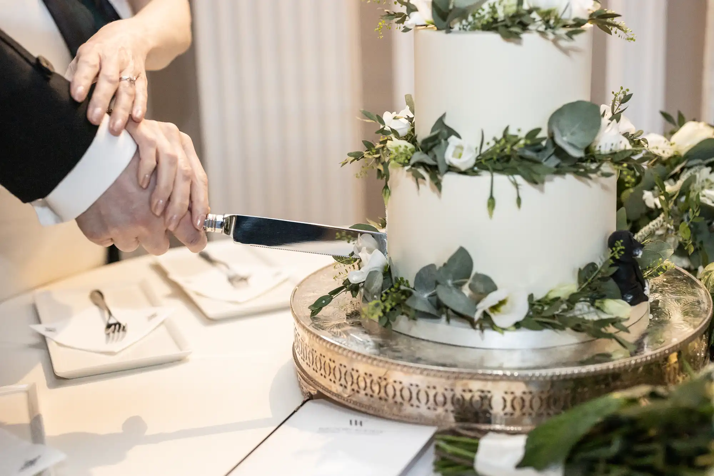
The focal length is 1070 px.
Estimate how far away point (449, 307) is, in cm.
98.3
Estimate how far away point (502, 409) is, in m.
0.933
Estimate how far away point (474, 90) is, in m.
0.981
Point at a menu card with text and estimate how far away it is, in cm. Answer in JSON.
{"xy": [337, 444], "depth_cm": 94.6}
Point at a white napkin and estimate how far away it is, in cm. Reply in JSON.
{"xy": [94, 328], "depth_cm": 122.6}
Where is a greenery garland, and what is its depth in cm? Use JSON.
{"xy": [483, 313], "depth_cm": 98.0}
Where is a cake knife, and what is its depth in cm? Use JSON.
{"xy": [290, 234], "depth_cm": 112.6}
